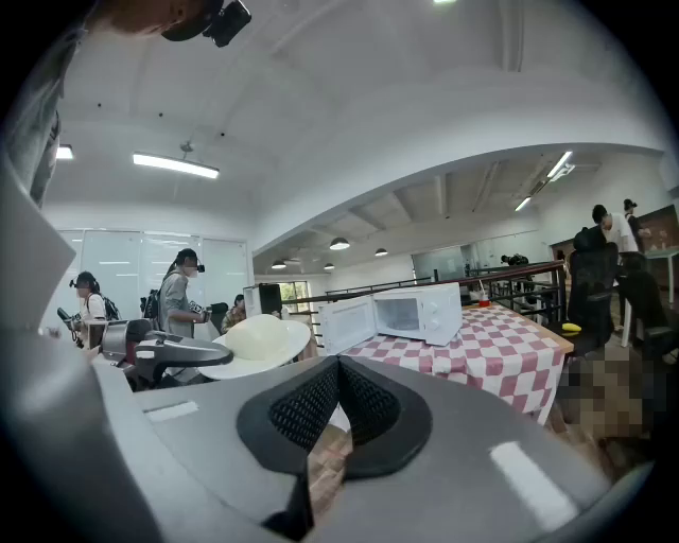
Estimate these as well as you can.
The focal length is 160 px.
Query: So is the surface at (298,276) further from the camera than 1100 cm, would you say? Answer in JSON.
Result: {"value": false}
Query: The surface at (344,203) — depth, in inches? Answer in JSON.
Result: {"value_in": 82.0}
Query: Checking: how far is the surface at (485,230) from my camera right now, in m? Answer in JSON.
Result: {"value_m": 4.195}
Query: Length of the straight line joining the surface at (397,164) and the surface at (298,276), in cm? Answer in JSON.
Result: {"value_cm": 506.4}
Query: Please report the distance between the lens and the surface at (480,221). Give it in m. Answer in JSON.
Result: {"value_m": 4.256}
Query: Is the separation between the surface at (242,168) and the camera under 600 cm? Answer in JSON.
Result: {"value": true}
